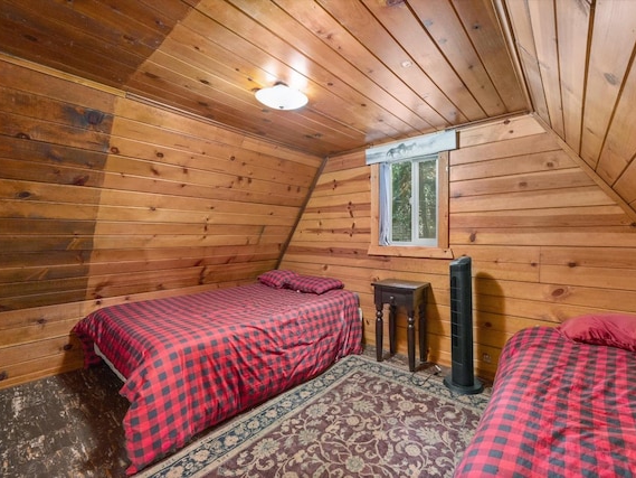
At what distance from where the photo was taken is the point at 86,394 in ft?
7.74

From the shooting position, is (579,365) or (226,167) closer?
(579,365)

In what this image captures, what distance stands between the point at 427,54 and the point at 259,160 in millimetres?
1712

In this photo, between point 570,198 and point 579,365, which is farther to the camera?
point 570,198

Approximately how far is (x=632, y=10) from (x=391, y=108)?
5.33 feet

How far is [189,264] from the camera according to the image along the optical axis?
3.14m

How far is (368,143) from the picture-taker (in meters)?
2.95

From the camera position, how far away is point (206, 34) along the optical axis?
1353 millimetres

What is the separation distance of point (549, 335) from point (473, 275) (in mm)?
707

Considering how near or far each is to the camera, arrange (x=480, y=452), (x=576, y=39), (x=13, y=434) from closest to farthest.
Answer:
(x=576, y=39) → (x=480, y=452) → (x=13, y=434)

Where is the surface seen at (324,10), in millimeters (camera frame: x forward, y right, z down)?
(1195, 28, -865)

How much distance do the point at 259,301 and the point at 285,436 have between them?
3.96 feet

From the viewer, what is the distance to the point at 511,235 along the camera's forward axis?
2255mm

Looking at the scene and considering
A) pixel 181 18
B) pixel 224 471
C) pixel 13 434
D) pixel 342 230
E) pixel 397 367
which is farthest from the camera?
pixel 342 230

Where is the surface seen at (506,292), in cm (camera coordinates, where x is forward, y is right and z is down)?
(229, 142, 40)

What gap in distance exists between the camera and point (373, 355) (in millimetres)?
2893

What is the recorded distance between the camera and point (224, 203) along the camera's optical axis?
2.89 m

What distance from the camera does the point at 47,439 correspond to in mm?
1886

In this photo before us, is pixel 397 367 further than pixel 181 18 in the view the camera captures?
Yes

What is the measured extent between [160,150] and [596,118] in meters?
2.42

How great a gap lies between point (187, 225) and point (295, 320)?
128 cm

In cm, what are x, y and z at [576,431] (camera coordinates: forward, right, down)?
(97, 83, 62)

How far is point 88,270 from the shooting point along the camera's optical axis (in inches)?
102
